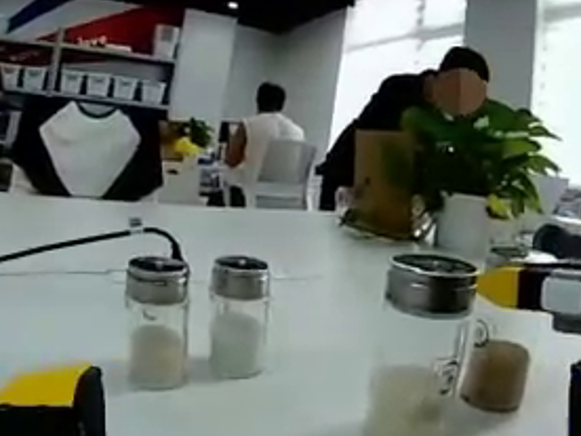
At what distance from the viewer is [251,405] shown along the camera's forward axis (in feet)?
0.951

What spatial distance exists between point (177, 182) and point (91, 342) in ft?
8.419

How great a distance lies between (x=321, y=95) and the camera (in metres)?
4.579

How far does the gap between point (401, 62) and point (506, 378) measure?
3647mm

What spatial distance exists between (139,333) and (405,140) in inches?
32.45

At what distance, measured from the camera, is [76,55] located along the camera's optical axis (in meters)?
4.285

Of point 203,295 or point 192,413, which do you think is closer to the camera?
point 192,413

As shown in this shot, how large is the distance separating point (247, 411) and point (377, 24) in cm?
412.0

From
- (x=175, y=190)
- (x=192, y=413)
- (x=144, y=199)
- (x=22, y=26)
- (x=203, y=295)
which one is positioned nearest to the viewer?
(x=192, y=413)

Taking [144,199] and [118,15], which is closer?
[144,199]

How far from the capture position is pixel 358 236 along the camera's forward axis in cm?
100.3

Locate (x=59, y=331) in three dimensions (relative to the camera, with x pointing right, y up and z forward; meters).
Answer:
(-0.205, -0.103, 0.346)

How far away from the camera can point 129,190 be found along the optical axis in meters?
1.225

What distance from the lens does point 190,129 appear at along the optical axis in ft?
10.513

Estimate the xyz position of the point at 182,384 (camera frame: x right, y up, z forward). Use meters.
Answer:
(-0.081, -0.122, 0.303)

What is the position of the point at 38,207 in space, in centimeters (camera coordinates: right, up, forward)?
(-54.2, 1.0, 84.2)

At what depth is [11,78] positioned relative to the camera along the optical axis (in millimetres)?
3954

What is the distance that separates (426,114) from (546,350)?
0.675 meters

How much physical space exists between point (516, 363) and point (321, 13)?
4.988 metres

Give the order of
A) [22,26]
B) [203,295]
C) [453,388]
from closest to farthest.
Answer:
[453,388], [203,295], [22,26]

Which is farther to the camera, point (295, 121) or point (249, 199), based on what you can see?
point (295, 121)

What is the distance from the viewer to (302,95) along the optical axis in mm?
4946

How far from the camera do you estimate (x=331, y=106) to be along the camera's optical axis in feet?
14.521
